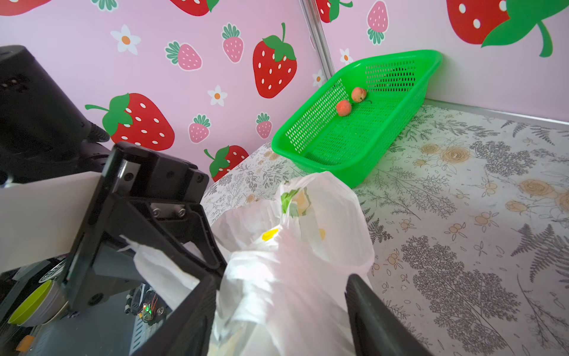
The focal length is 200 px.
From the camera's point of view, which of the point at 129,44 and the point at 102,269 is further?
the point at 129,44

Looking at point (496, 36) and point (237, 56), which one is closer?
point (496, 36)

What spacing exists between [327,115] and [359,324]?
1.876ft

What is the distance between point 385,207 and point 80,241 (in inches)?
15.43

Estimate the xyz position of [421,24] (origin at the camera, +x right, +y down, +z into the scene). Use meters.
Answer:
(0.304, -0.300, 0.430)

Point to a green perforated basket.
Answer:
(354, 172)

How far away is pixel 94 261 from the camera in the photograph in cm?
11.9

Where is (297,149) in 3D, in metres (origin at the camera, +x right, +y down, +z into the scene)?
(0.047, -0.061, 0.562)

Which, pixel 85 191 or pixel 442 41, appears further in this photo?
pixel 442 41

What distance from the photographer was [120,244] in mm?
121

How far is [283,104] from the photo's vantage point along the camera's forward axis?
0.779 metres

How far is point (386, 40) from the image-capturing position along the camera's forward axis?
521 mm

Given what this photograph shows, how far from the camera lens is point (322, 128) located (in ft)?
1.948

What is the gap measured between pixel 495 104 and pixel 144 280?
1.987 feet

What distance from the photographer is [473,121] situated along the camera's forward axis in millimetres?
388

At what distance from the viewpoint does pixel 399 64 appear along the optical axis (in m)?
0.502

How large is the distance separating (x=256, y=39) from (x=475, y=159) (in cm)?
64.9

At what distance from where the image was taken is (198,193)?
17.8 centimetres
